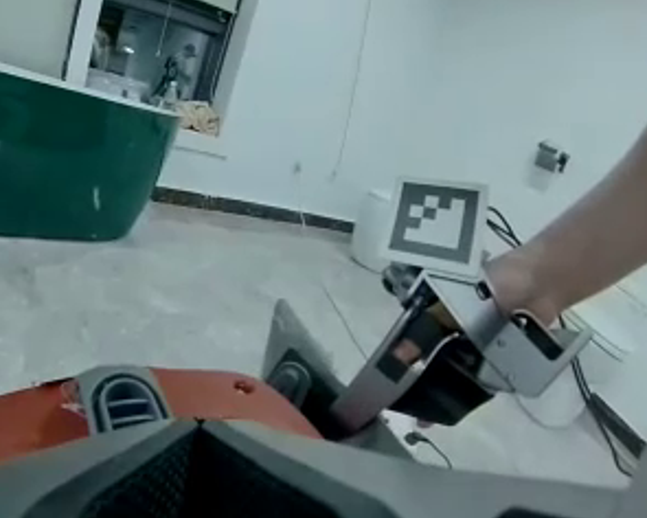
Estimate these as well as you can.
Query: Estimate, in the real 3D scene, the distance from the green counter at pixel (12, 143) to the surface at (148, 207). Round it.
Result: 91 centimetres.
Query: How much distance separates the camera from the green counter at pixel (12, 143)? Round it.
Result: 62 centimetres.
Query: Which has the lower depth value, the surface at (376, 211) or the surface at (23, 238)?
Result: The surface at (23, 238).
